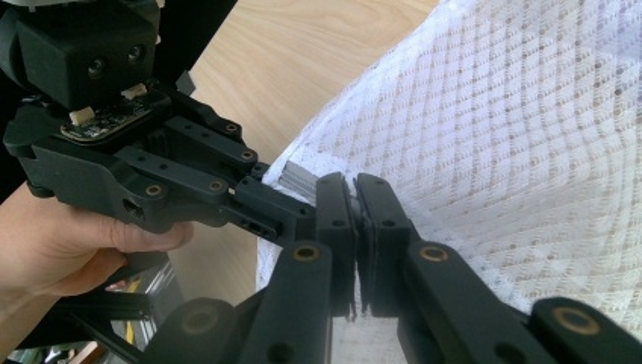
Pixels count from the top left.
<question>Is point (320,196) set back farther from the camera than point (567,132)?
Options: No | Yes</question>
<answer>No</answer>
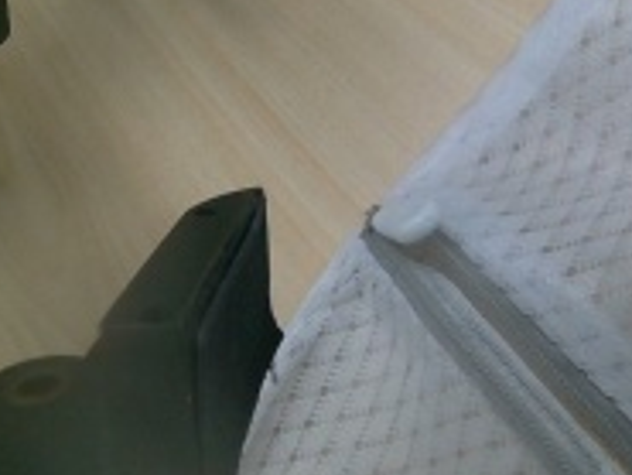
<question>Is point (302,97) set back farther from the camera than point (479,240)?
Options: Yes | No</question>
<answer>Yes</answer>
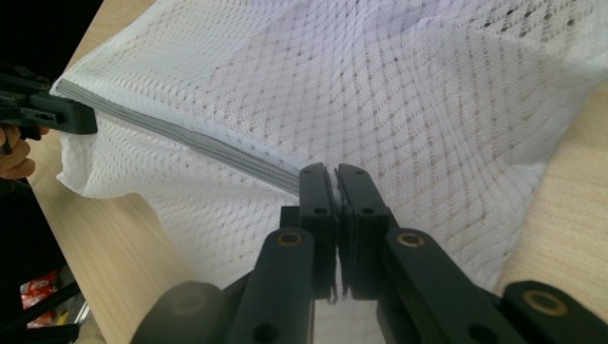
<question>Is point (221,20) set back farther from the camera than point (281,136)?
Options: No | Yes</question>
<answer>Yes</answer>
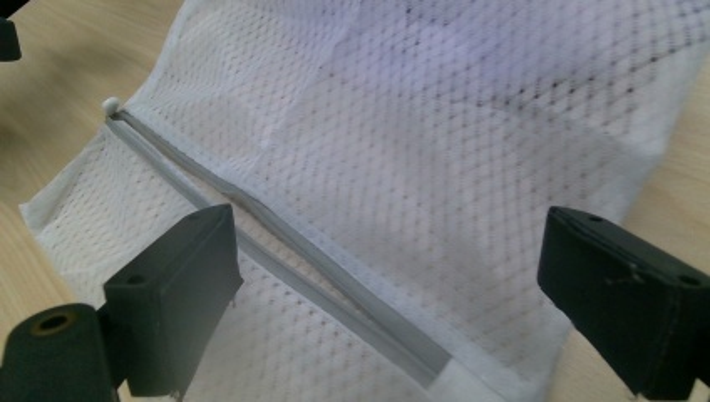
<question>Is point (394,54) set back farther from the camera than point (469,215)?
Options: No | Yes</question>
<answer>Yes</answer>
